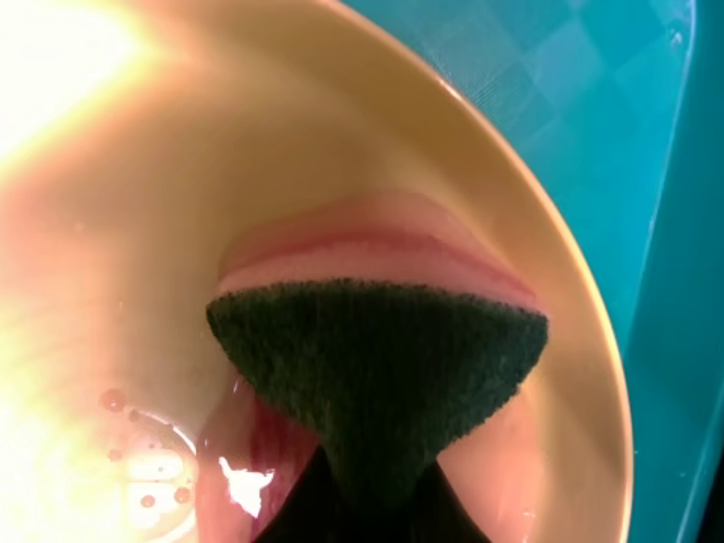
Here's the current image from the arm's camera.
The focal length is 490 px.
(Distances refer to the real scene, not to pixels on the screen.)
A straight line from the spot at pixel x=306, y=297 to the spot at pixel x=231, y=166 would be 35 millimeters long.
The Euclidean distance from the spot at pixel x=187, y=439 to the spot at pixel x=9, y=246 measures 50 millimeters.
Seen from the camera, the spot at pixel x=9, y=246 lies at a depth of 92 millimeters.
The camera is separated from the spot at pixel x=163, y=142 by 90 millimeters.
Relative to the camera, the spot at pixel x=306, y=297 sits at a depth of 72 millimeters.
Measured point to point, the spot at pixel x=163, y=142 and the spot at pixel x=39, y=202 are 26 millimeters apart.
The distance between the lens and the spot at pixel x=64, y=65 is 86 millimeters.
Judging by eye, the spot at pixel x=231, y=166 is 92 millimeters from the camera.
